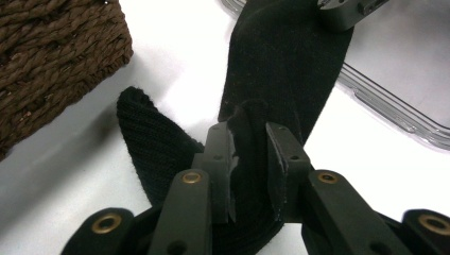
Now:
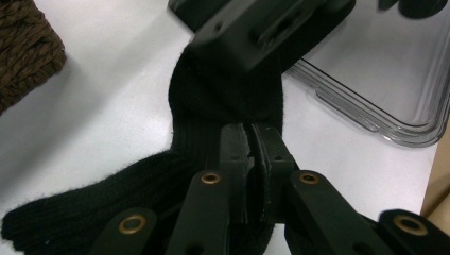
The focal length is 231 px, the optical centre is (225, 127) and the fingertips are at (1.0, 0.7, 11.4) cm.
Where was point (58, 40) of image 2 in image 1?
[130, 37]
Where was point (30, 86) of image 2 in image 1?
[104, 76]
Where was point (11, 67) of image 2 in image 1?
[96, 58]
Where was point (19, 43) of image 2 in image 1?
[104, 38]
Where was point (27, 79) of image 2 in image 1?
[104, 69]
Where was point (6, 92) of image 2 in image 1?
[90, 80]
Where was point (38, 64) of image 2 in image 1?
[114, 56]
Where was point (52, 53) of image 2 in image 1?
[125, 48]
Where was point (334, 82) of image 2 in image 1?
[373, 84]
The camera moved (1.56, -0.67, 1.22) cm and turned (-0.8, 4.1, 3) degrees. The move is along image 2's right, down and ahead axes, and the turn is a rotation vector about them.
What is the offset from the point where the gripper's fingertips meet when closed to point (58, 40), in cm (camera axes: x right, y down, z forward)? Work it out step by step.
Match in image 1: (130, 37)
Lens distortion: small
Corrected for the turn = (130, 37) rotated by (0.8, -4.1, -3) degrees = (105, 36)
Shift in x = 105 - 58 = 47 px
Pixels from centre = 105 - 225 = -120 px
Depth = (focal length * move right - pixels from centre * move ahead) / shift = (231 * 1.56 - (-120) * 1.22) / 47 = (360.36 - (-146.4)) / 47 = 506.76 / 47 = 10.8 cm
Right of the camera = (x - centre x) * depth / focal length = (58 - 225) * 10.8 / 231 = -7.8 cm
Down from the camera = (y - centre y) * depth / focal length = (40 - 127) * 10.8 / 231 = -4.1 cm
Offset = (right, down, depth) - fingertips = (-7.8, -4.1, 10.8) - (1.0, 0.7, 11.4) = (-8.8, -4.8, -0.6) cm
Would closing now pinch that exact spot? no
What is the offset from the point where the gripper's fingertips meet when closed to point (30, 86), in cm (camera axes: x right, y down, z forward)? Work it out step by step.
Match in image 1: (104, 76)
Lens distortion: small
Corrected for the turn = (104, 76) rotated by (0.8, -4.1, -3) degrees = (79, 78)
Shift in x = 79 - 30 = 49 px
Pixels from centre = 79 - 225 = -146 px
Depth = (focal length * move right - pixels from centre * move ahead) / shift = (231 * 1.56 - (-146) * 1.22) / 49 = (360.36 - (-178.12)) / 49 = 538.48 / 49 = 11.0 cm
Right of the camera = (x - centre x) * depth / focal length = (30 - 225) * 11.0 / 231 = -9.3 cm
Down from the camera = (y - centre y) * depth / focal length = (86 - 127) * 11.0 / 231 = -2.0 cm
Offset = (right, down, depth) - fingertips = (-9.3, -2.0, 11.0) - (1.0, 0.7, 11.4) = (-10.3, -2.7, -0.4) cm
Would closing now pinch that exact spot? no
